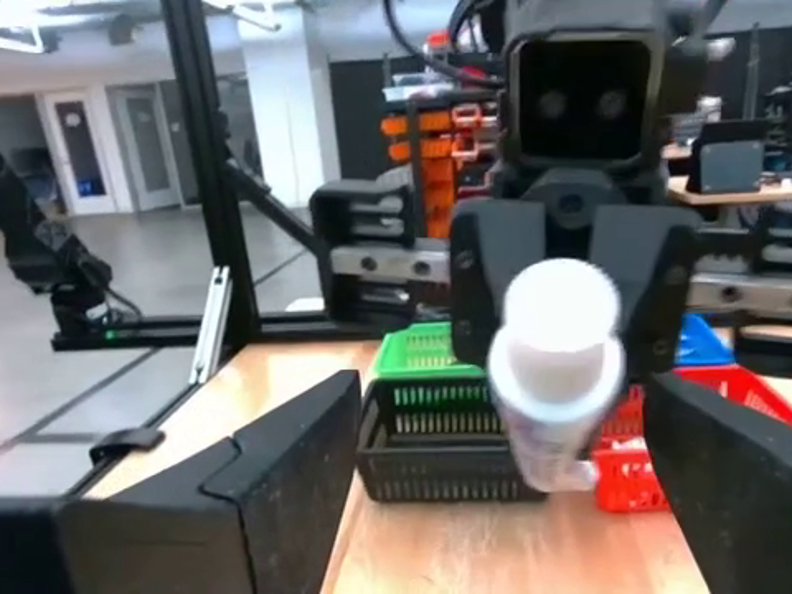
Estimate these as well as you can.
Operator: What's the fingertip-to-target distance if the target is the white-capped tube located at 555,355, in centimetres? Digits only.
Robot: 3.5
